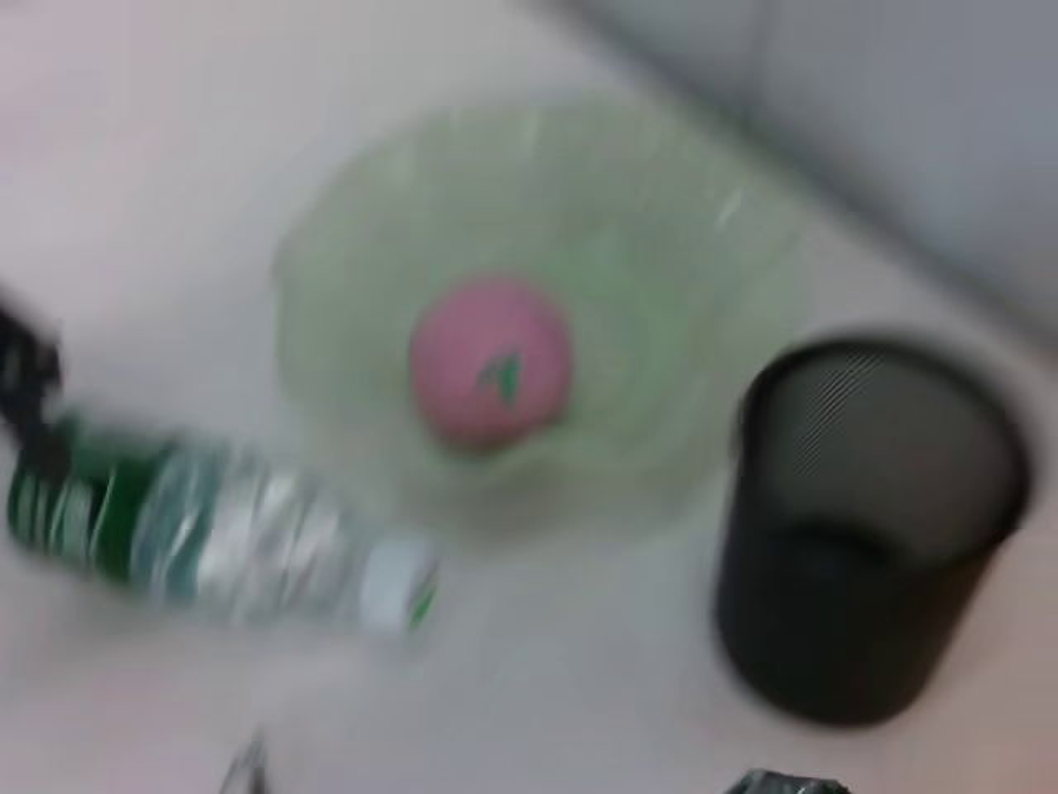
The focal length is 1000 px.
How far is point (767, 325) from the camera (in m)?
0.433
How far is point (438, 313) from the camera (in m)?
0.401
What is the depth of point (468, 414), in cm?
38.8
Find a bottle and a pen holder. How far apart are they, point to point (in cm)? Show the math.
Bottle: pixel (217, 530), depth ≈ 34.7 cm
Pen holder: pixel (873, 530), depth ≈ 34.1 cm
Gap across the image ≈ 22.4 cm
Depth gap = 34.7 - 34.1 = 0.6 cm
Straight-line distance = √(gap across the image² + depth gap²) = √(22.4² + 0.6²) = 22.4 cm
